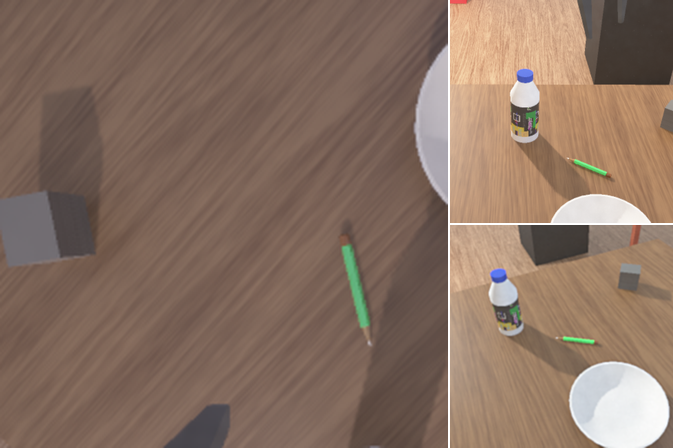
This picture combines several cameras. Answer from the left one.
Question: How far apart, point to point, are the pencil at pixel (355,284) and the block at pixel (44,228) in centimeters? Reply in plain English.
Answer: I get 23.0 centimetres.

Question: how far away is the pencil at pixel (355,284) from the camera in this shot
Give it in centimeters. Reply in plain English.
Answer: Depth: 38.4 centimetres.

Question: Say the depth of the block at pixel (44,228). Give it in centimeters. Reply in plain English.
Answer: Somewhere near 40.0 centimetres.

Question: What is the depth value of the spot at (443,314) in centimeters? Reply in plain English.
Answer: That's 37.4 centimetres.

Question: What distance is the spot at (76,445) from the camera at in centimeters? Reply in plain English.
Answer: Depth: 45.0 centimetres.

